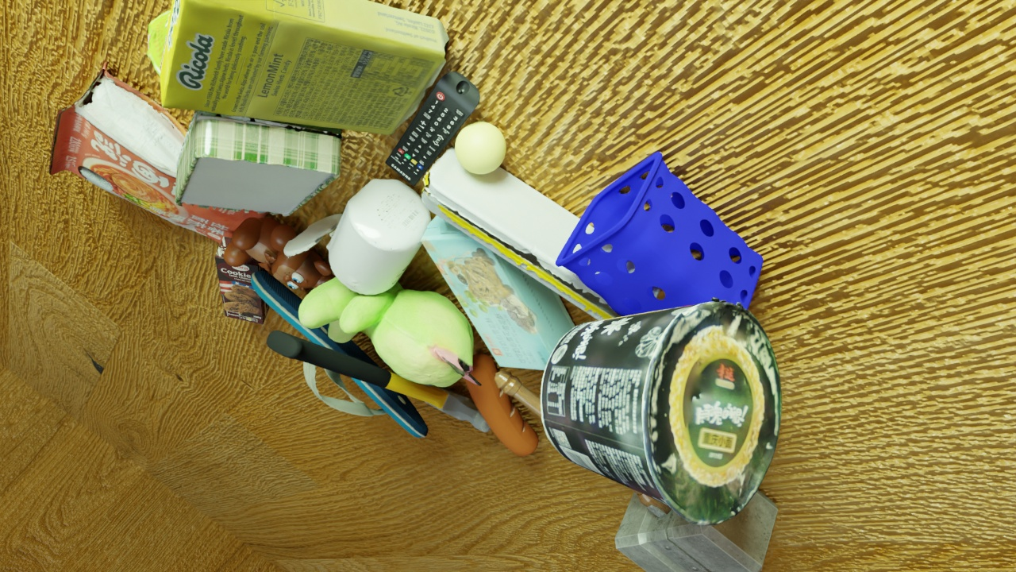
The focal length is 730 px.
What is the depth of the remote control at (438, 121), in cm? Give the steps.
Edges: (468, 79), (399, 174)
True size across the line of sight ≈ 9.7 cm
Apparent size = √((468 - 399)² + (174 - 79)²) = 117 px
Distance from the camera = focal length · true size / apparent size = 730 · 9.7 / 117 = 60.5 cm
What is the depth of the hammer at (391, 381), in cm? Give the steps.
Edges: (267, 336), (484, 418)
True size across the line of sight ≈ 25.2 cm
Apparent size = √((484 - 267)² + (418 - 336)²) = 232 px
Distance from the camera = focal length · true size / apparent size = 730 · 25.2 / 232 = 79.3 cm
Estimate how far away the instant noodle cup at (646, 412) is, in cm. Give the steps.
Edges: (540, 411), (781, 411)
True size across the line of sight ≈ 15.9 cm
Apparent size = 781 - 540 = 241 px
Distance from the camera = focal length · true size / apparent size = 730 · 15.9 / 241 = 48.2 cm
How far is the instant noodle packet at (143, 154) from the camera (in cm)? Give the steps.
Edges: (61, 109), (236, 227)
True size across the line of sight ≈ 24.2 cm
Apparent size = √((236 - 61)² + (227 - 109)²) = 211 px
Distance from the camera = focal length · true size / apparent size = 730 · 24.2 / 211 = 83.7 cm
